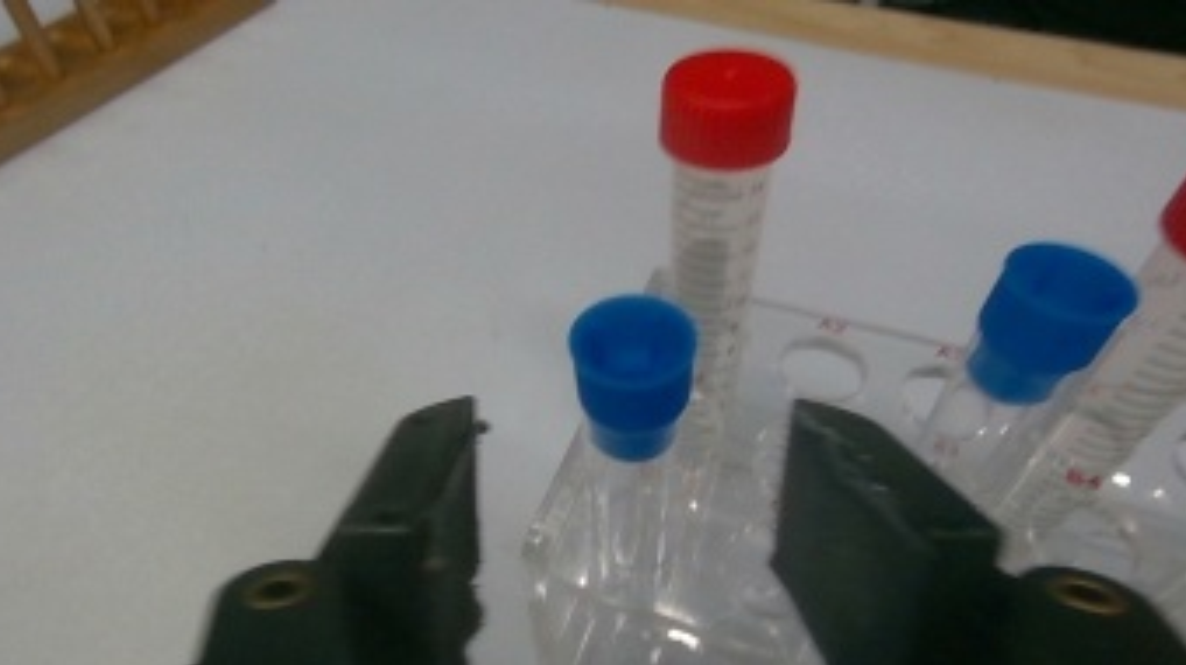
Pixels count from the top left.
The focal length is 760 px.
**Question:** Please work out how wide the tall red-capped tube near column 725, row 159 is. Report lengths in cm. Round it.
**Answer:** 2 cm

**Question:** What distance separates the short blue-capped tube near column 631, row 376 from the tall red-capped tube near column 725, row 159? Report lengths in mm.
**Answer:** 45 mm

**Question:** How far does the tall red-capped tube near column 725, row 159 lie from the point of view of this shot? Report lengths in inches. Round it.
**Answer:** 5 in

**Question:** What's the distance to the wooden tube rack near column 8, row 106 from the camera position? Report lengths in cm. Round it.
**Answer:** 35 cm

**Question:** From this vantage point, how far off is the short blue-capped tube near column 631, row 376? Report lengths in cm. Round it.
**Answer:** 10 cm

